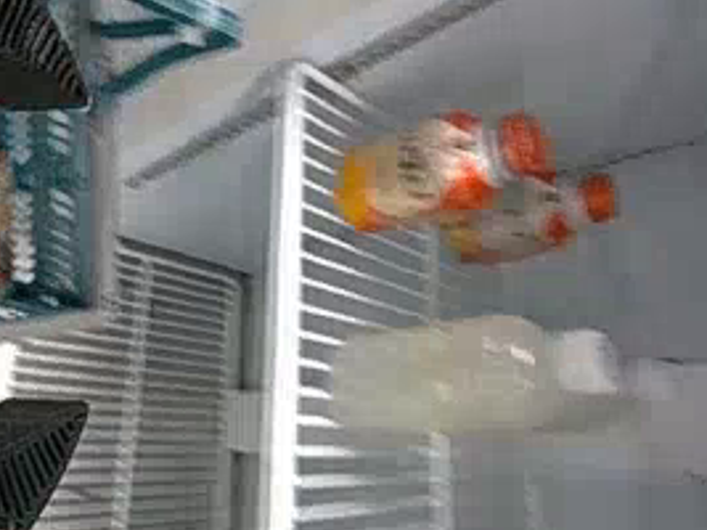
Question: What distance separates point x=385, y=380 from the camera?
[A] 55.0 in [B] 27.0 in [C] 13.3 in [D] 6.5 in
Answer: C

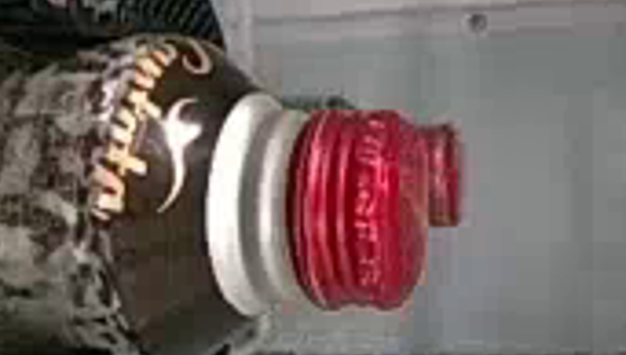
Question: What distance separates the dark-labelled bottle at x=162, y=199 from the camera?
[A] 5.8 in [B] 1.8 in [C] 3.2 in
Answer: A

